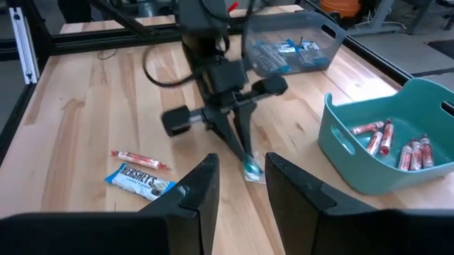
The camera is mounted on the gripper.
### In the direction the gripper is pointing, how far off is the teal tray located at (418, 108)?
10 inches

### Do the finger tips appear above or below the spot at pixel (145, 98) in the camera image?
below

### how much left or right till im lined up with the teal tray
12 inches right

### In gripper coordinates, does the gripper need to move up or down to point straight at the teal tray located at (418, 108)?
down

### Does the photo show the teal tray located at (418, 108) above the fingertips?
yes

